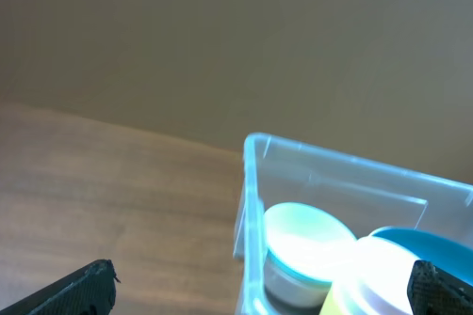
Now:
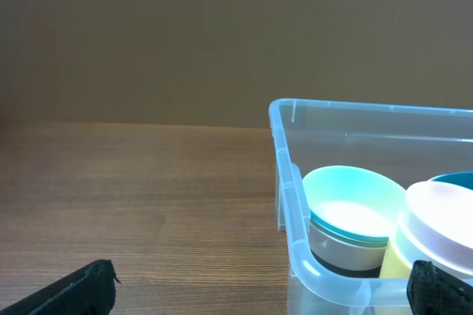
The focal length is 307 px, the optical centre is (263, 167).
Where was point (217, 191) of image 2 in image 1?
[180, 208]
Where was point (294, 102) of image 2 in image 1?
[268, 140]
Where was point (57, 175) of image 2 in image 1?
[17, 165]
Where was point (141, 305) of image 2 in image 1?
out of view
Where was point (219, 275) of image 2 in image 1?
[169, 295]
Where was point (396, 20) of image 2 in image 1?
[370, 79]
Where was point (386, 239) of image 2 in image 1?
[330, 284]
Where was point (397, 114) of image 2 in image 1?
[357, 167]
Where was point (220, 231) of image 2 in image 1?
[178, 250]
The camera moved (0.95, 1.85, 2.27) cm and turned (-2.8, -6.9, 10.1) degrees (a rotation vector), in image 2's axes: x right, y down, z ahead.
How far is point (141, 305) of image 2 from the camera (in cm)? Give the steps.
Same point in image 1: out of view, so can't triangulate
Depth ~ 26.9 cm
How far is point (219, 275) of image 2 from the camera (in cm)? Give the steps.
Same point in image 1: (169, 295)
Lens distortion: small
Without the rotation = (169, 295) rotated by (2.8, 6.9, -10.1) degrees = (231, 286)
Shift in x = 231 - 219 = 12 px
Pixels from centre = 231 - 263 = -32 px
Depth = (focal length * move right - pixels from centre * move ahead) / shift = (307 * 0.95 - (-32) * 2.27) / 12 = (291.65 - (-72.64)) / 12 = 364.29 / 12 = 30.4 cm
